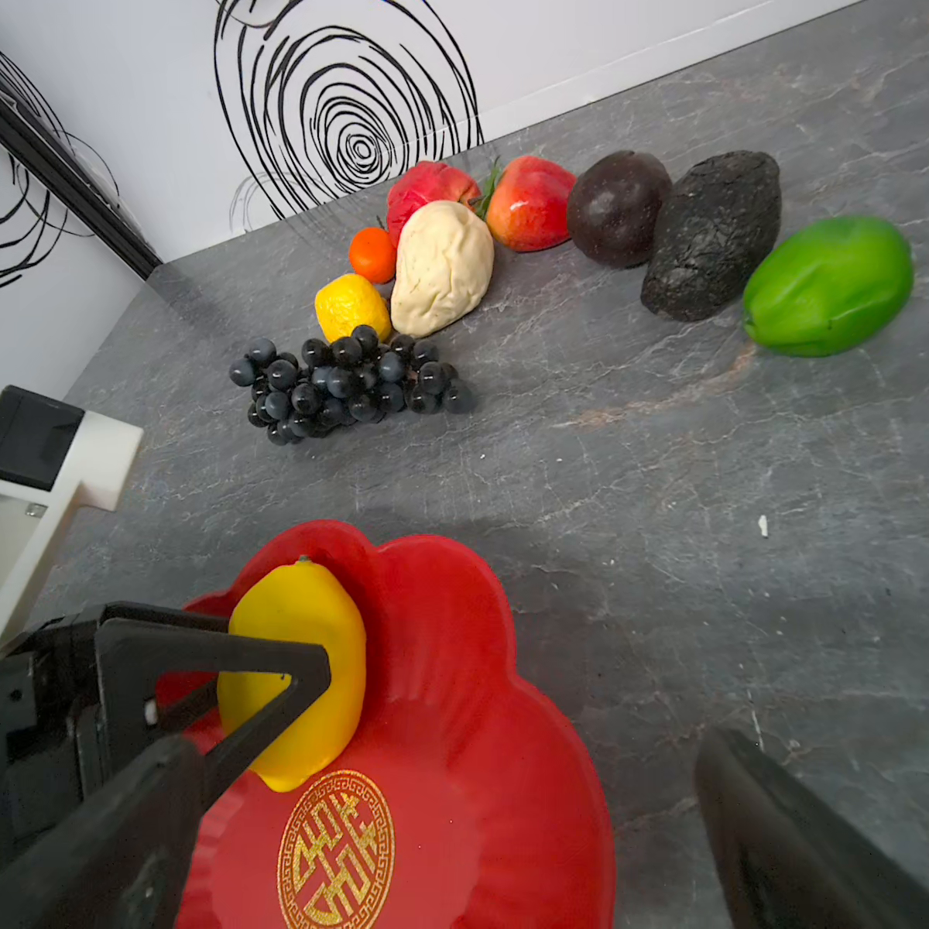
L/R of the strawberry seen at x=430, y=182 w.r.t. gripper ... Left.
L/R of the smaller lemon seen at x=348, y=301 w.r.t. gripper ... Left.
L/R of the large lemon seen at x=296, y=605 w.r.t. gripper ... Left.
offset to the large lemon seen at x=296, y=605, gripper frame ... Left 7 cm, down 6 cm, forward 11 cm.
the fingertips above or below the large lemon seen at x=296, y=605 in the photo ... Below.
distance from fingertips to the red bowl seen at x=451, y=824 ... 14 cm.
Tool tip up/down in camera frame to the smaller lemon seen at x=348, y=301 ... Up.
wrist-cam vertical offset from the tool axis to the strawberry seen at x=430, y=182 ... Up 9 cm.
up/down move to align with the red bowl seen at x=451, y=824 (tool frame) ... Down 13 cm.
